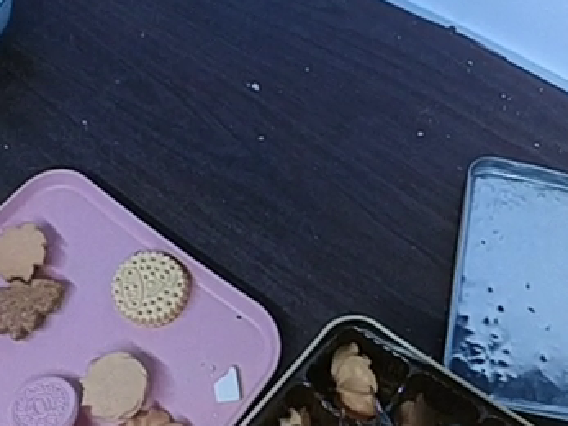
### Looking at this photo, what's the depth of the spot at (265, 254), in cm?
36.3 centimetres

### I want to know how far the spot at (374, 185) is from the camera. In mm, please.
393 millimetres

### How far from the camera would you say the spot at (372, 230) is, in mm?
373 millimetres

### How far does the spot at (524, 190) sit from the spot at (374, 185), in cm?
11.4 centimetres

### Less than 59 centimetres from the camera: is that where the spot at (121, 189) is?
yes

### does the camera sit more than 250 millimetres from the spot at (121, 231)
yes

